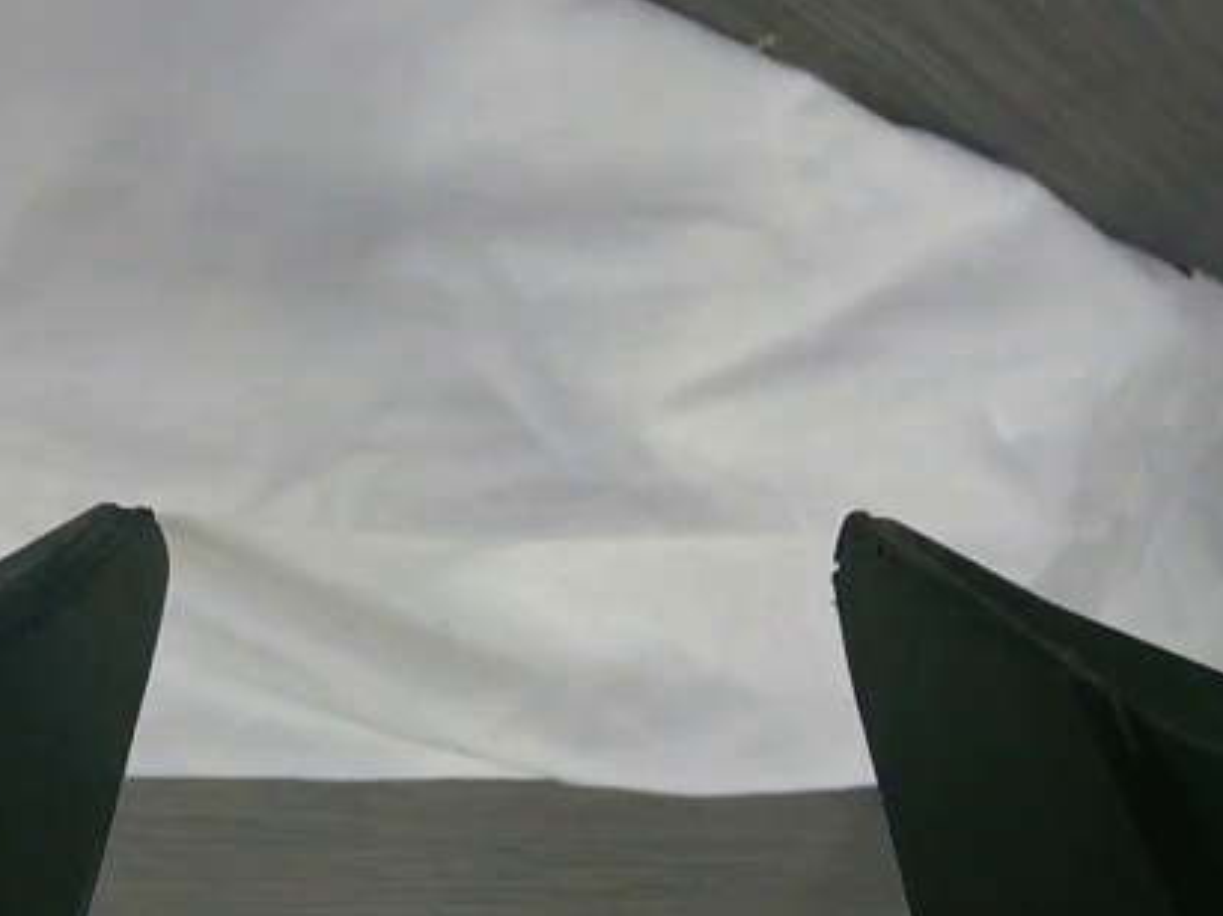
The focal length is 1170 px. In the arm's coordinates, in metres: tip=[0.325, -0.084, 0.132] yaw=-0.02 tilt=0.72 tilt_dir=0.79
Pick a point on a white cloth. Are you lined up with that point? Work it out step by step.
White cloth: at (114, 141)
Spot straight below the gripper: (210, 293)
Gap right in the image ≈ -0.016 m
Gap up in the image ≈ 0.033 m
Image right, in the arm's axes = (cos(yaw), sin(yaw)) = (cos(-0.02), sin(-0.02)) = (1.000, -0.020)
Image up, in the arm's axes = (-sin(yaw), cos(yaw)) = (0.020, 1.000)
Move = gap right * image right + gap up * image up = -0.016 * (1.000, -0.020) + 0.033 * (0.020, 1.000) = (-0.015, 0.033) m
Target = tip + move = (0.325, -0.084) + (-0.015, 0.033) = (0.310, -0.051) m
Distance to move = sqrt((-0.015)^2 + 0.033^2) = 0.036 m
Lined up (within 0.02 m)? 0.036 >= 0.02, so no
